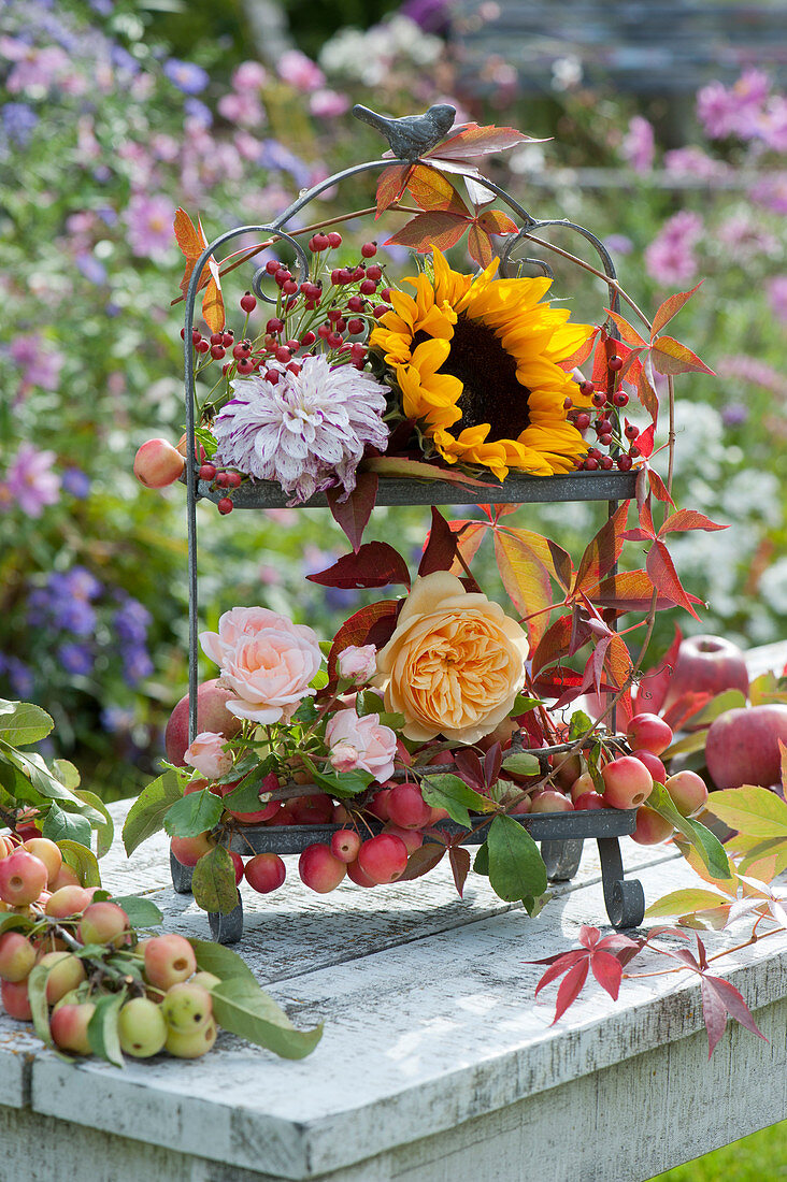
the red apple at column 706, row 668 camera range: 1.54 m
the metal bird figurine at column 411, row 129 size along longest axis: 0.05 m
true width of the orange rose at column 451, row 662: 0.09 m
